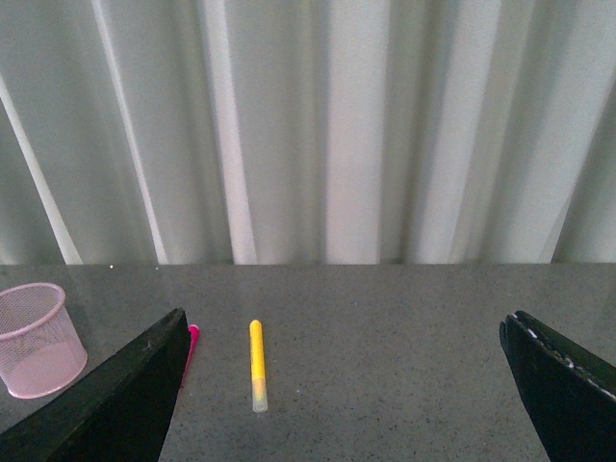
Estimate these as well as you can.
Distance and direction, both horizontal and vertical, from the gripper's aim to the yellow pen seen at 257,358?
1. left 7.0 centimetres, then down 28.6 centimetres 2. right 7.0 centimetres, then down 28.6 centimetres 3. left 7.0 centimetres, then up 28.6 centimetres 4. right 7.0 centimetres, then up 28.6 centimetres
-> 1
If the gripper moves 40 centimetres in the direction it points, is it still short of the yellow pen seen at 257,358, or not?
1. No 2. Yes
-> 1
